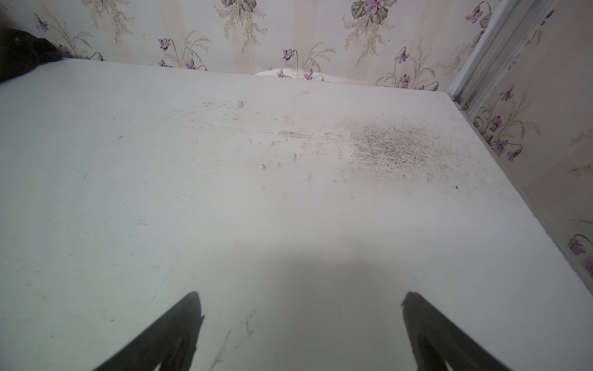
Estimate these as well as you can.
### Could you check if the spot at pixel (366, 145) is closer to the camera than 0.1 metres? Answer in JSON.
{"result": false}

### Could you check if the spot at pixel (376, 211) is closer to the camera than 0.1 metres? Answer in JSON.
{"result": false}

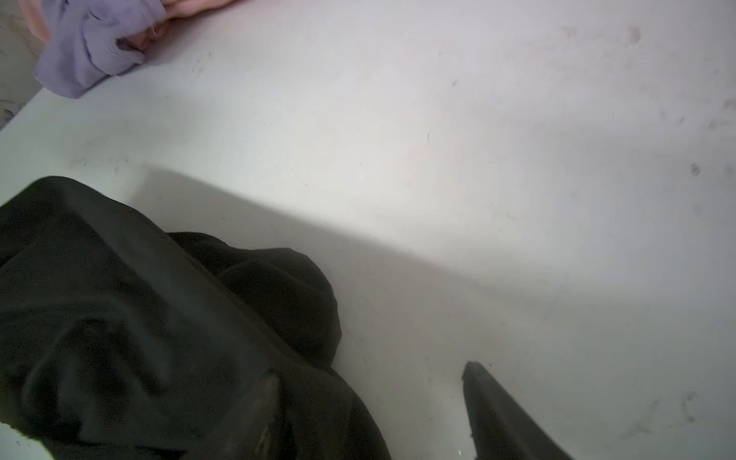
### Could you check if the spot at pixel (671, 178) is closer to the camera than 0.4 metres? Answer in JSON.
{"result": true}

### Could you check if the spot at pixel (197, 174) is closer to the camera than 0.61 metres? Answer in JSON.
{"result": true}

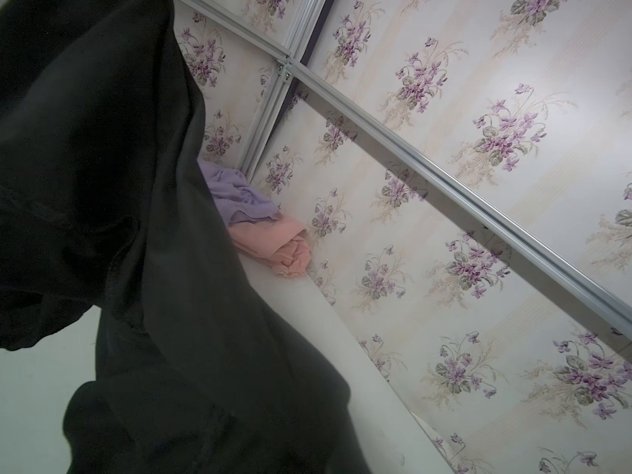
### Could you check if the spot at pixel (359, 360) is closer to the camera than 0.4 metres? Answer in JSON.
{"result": false}

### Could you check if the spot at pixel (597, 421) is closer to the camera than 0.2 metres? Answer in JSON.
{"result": false}

